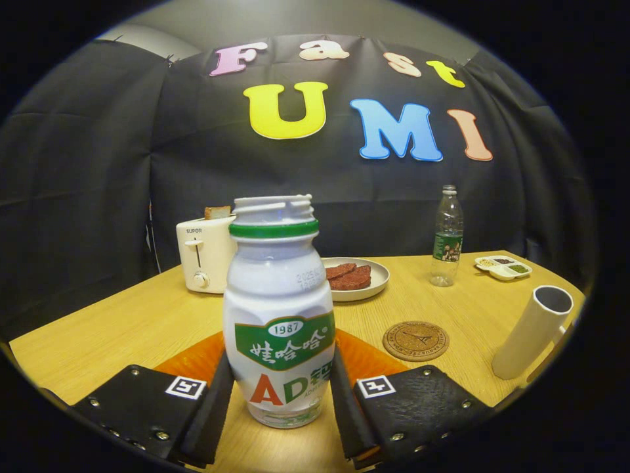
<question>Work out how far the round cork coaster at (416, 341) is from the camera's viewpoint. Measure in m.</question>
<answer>The round cork coaster at (416, 341) sits about 0.202 m away.</answer>
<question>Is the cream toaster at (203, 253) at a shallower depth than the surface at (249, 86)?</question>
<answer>yes</answer>
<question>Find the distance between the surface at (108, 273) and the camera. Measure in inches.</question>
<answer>Looks like 21.7 in.</answer>
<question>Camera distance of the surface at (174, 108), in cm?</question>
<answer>The surface at (174, 108) sits about 60.7 cm away.</answer>
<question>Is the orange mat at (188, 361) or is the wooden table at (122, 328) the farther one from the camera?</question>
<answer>Probably the wooden table.</answer>
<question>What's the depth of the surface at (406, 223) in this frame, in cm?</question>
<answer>It's 69.1 cm away.</answer>
